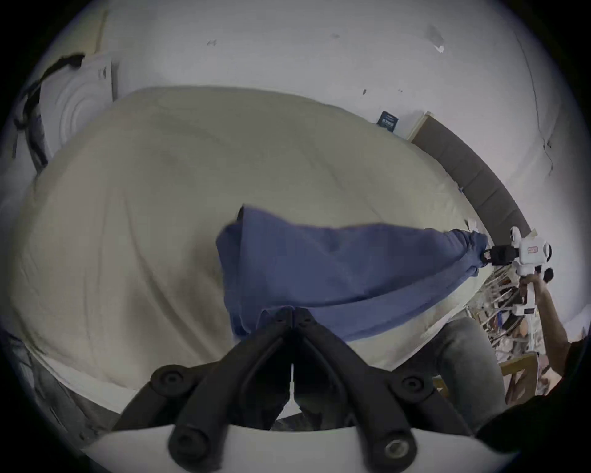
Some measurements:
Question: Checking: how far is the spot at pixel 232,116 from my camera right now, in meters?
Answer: Around 0.37 m.

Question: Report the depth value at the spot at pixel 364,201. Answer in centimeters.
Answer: Around 31 cm.

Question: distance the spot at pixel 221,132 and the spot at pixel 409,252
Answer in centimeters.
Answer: Around 43 cm.

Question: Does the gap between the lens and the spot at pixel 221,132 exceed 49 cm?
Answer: No.

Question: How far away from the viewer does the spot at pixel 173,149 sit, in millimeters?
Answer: Around 232 mm.

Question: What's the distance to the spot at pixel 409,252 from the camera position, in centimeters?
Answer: Around 27 cm.

